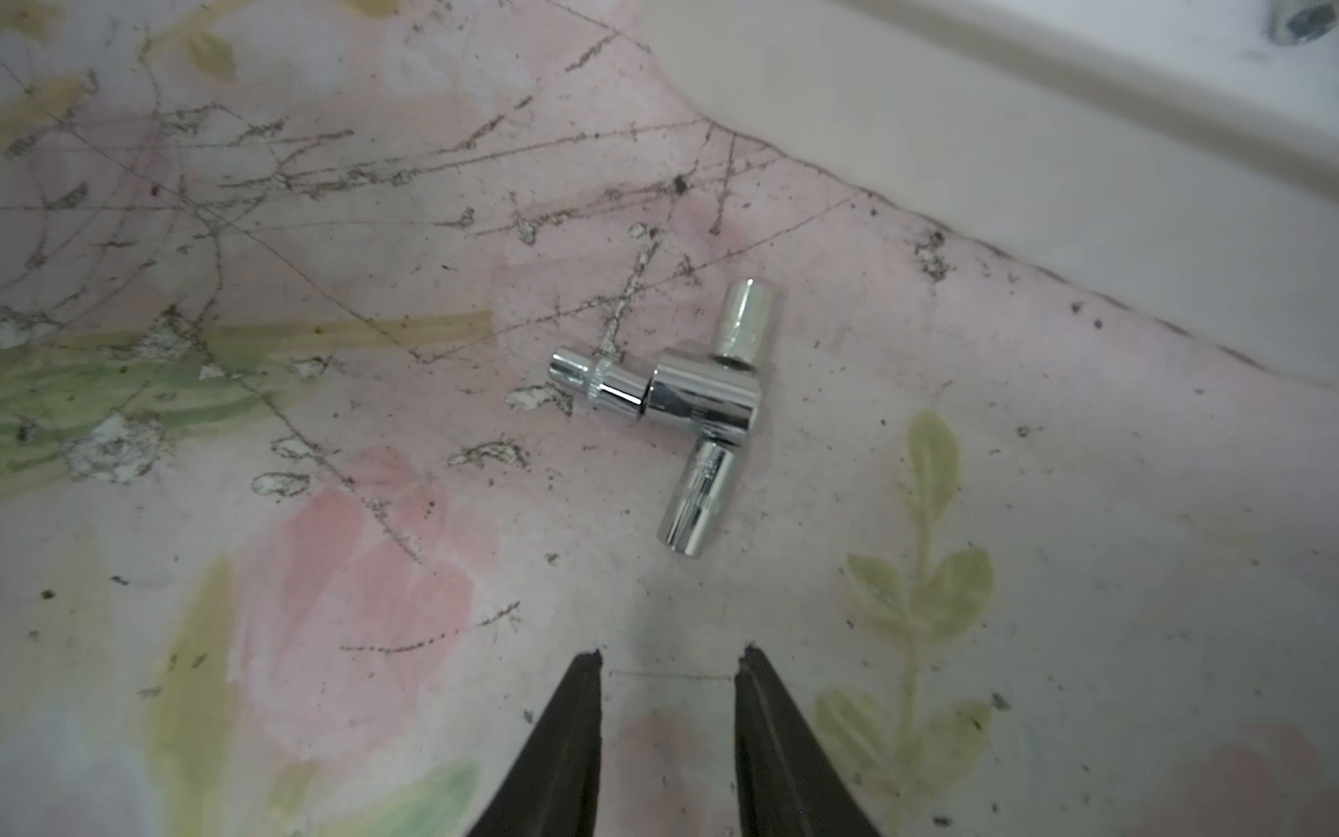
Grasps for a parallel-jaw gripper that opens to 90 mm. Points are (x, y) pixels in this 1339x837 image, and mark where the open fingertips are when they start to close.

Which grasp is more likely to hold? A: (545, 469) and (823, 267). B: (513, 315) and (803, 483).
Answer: B

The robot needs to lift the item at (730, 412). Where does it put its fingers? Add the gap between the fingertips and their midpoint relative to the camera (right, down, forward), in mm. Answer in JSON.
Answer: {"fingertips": [[513, 315], [808, 466]], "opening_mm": 86, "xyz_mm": [-2, -5, 123]}

